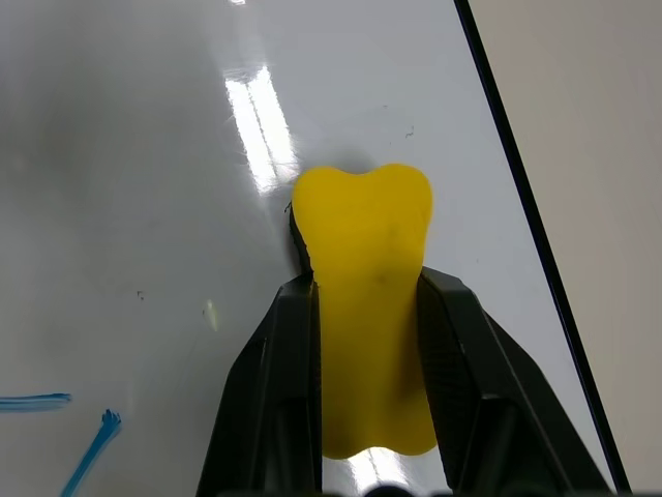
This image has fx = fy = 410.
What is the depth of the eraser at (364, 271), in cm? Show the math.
Actual span: about 6.0 cm
Endpoints: (360, 174), (372, 446)
Span in the image = sqrt((372 - 360)^2 + (446 - 174)^2) = 272 px
Distance from the camera = focal length * actual span / span in the image = 410 * 6.0 / 272 = 9.0 cm
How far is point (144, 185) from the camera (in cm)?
11.0
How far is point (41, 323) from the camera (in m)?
0.104
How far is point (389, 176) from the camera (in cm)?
9.2
